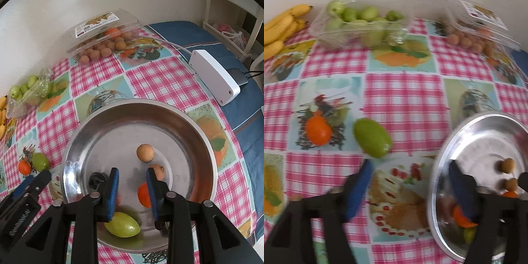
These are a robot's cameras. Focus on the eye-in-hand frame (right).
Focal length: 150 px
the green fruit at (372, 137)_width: 4 centimetres
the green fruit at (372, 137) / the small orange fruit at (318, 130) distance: 7 centimetres
